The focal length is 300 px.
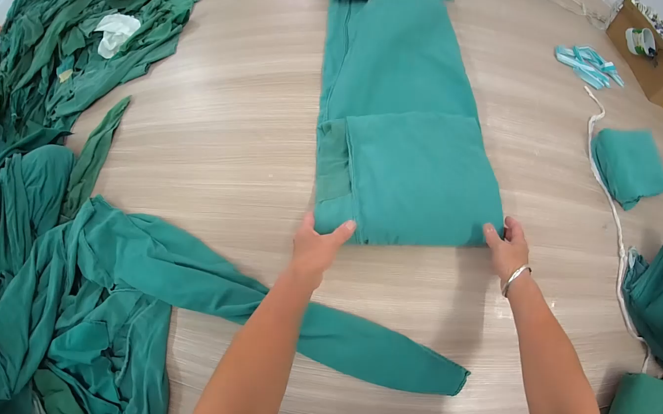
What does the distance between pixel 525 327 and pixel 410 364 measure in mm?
202

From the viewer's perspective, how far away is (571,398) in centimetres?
17.4

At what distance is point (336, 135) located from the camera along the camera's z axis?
53.9 cm

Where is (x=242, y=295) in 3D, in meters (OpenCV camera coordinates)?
(-0.146, 0.138, 0.458)

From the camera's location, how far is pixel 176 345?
472mm

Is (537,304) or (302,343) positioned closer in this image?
(537,304)

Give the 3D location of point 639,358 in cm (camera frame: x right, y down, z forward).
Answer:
(67.6, 31.0, 33.4)

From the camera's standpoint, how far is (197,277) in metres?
0.453

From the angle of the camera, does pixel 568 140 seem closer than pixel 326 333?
No

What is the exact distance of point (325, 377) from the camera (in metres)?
0.426

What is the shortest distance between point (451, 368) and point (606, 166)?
54.9cm

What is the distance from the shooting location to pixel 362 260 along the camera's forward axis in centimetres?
49.8

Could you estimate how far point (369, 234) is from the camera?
45.8 centimetres

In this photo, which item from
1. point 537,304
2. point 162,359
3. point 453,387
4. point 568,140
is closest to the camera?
point 537,304

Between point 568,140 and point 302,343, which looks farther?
point 568,140

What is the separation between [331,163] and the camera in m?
0.532

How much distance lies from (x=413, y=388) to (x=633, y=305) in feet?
1.676

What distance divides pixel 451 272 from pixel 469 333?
112 mm

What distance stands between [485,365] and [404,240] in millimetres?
263

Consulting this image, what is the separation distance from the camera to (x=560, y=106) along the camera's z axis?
1.818 feet

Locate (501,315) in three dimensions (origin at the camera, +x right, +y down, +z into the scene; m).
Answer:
(0.293, 0.184, 0.442)

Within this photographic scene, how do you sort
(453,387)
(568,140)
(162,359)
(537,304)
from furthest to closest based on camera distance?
1. (568,140)
2. (162,359)
3. (453,387)
4. (537,304)

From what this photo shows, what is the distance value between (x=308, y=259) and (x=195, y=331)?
0.292 meters
